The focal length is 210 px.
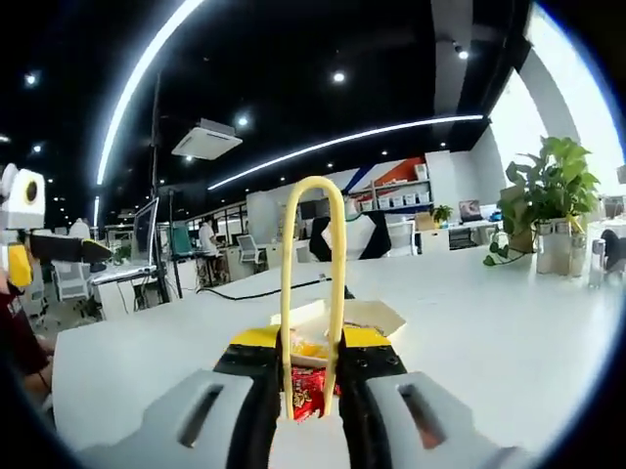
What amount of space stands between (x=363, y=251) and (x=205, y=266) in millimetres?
4132

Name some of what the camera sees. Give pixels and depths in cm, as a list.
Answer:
- red snack packet [309,391]: 15.5 cm

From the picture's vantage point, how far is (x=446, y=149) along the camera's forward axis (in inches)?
152.96

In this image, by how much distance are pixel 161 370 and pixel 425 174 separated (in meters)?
5.13

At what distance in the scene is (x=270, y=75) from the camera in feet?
6.64

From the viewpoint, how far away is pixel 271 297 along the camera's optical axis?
0.56 meters

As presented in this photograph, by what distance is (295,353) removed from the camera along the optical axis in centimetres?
24.0

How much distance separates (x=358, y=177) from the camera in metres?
5.14

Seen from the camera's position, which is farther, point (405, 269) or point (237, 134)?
point (237, 134)

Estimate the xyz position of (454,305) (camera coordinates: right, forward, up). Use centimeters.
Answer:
(27.5, 30.5, -13.8)

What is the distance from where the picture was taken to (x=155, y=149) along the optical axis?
675 millimetres

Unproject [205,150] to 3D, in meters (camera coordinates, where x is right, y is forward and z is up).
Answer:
(-1.783, 2.995, 1.410)

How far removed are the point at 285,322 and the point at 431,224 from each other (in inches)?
110.65

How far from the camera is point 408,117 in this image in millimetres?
3175

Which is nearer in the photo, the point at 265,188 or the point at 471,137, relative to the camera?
the point at 471,137

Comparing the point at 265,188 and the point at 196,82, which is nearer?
the point at 196,82

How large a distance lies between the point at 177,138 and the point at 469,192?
5.96 metres

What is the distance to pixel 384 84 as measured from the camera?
7.525ft
